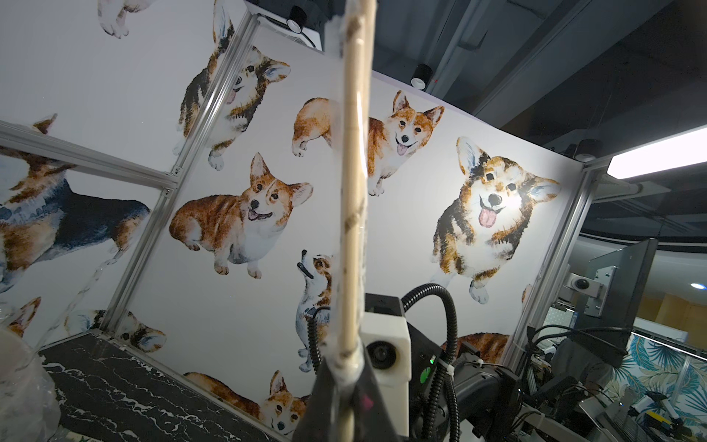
Q: Tell me the distance between the camera and the spot at 55,256.
Options: 44 inches | 21 inches
A: 21 inches
Q: Camera-to-spot at 213,62 range?
Options: 27 inches | 15 inches
A: 27 inches
Q: Camera-wise, the spot at 337,389 or the spot at 498,228, which is closer?
Options: the spot at 498,228 | the spot at 337,389
A: the spot at 337,389
Q: I'd like the distance from the camera to the spot at 224,132.
Options: 29 inches | 124 inches | 60 inches
A: 29 inches
Q: Distance of the spot at 547,206 from the lens?
Options: 26 inches | 3 inches | 12 inches | 6 inches
A: 26 inches
Q: what is distance of the spot at 259,115 to the camera
Options: 74 inches | 29 inches | 47 inches
A: 29 inches
